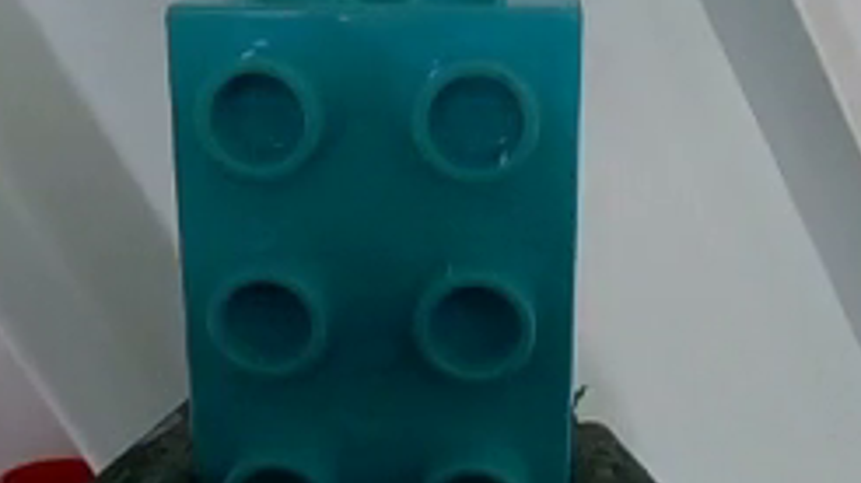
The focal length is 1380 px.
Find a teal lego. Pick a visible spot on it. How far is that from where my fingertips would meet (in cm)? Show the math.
Where the fingertips would meet: at (395, 439), depth: about 14.9 cm
Teal lego: at (369, 131), depth: about 11.5 cm
Ahead = object depth - fingertip depth = 11.5 - 14.9 = -3.4 cm
Right of the fingertips: about -0.1 cm
Down from the fingertips: about -3.0 cm
Distance = sqrt(ahead^2 + right^2 + down^2) = sqrt((-3.4)^2 + (-0.1)^2 + (-3.0)^2) = 4.5 cm
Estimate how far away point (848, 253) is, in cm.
20.8
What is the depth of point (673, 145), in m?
0.203
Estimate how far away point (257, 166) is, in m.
0.115
